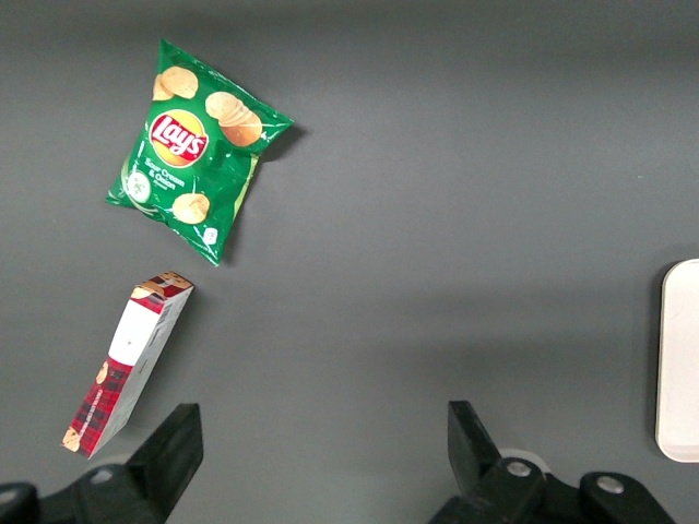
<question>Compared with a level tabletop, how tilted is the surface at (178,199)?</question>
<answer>Approximately 17°.</answer>
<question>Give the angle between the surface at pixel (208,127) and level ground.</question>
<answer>Approximately 16°.</answer>
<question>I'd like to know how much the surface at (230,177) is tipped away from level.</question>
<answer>Approximately 53°.</answer>
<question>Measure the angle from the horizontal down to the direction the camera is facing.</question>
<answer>Approximately 80°.</answer>
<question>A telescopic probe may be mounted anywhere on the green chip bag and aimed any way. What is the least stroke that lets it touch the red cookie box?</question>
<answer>Approximately 0.047 meters.</answer>
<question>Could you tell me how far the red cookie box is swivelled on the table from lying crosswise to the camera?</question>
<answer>Approximately 61°.</answer>
